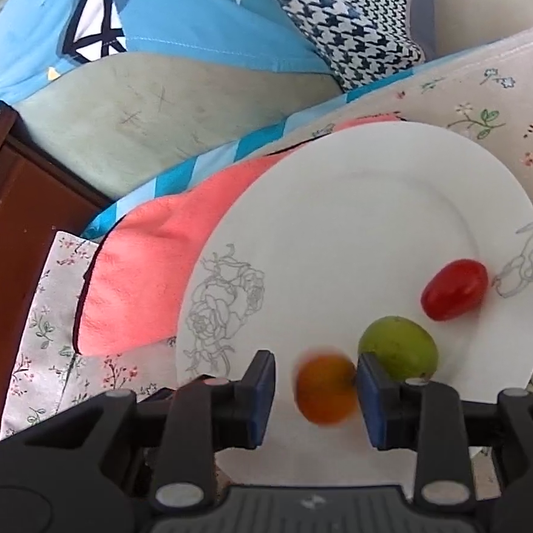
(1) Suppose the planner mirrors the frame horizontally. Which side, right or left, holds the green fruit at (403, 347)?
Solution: left
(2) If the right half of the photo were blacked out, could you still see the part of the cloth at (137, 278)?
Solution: yes
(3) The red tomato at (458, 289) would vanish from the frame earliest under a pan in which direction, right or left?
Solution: left
